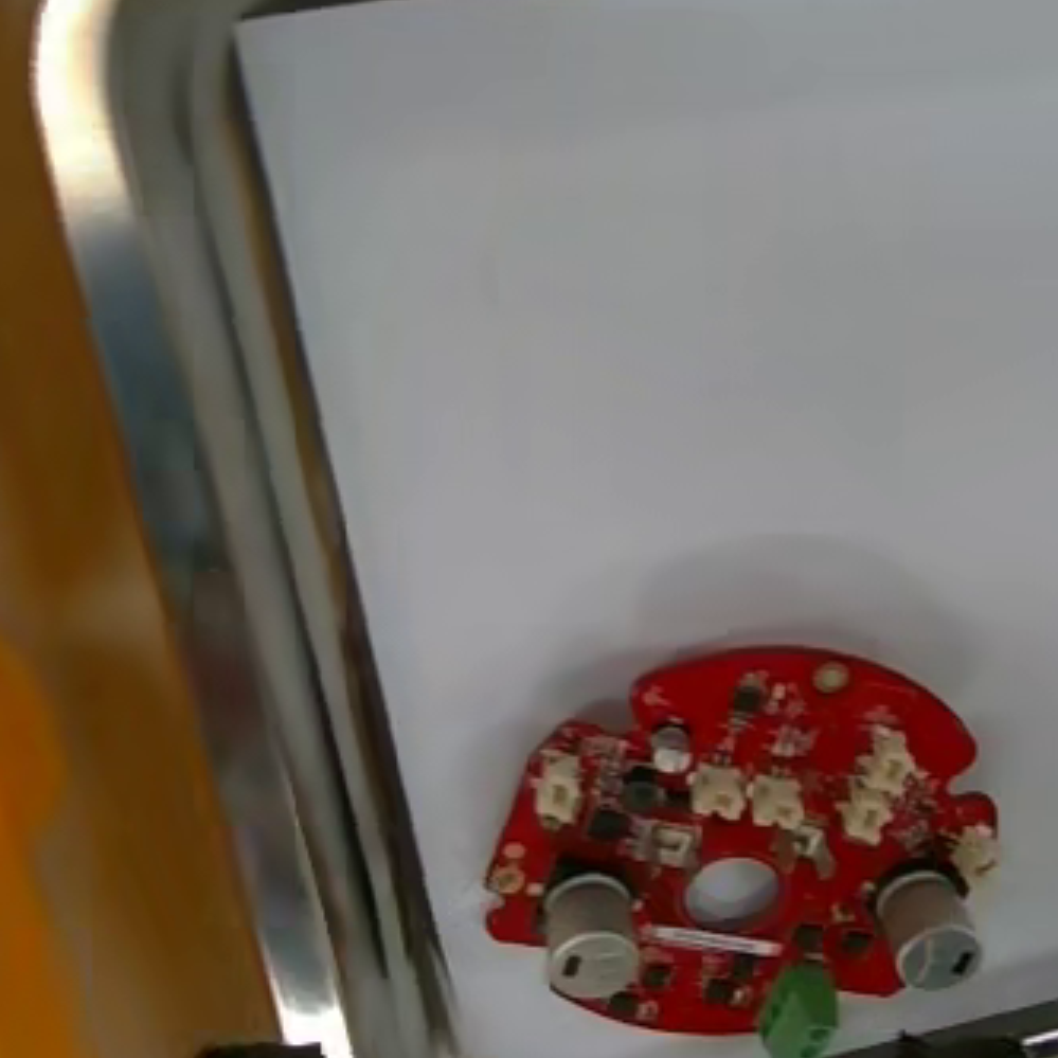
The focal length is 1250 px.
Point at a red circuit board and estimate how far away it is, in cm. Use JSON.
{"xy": [834, 779], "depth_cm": 22.2}
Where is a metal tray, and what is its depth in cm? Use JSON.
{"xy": [141, 109], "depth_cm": 16.5}
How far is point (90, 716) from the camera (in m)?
0.213
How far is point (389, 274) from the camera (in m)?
0.199
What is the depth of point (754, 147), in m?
0.203
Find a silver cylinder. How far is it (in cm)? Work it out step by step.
Position in the image: (929, 935)
Opposite edges: (907, 876), (949, 982)
Span in pixels = sqrt((949 - 907)^2 + (982 - 876)^2) = 114 px
True span ≈ 2.0 cm
Distance = focal length * true span / span in pixels = 1250 * 2.0 / 114 = 21.9 cm
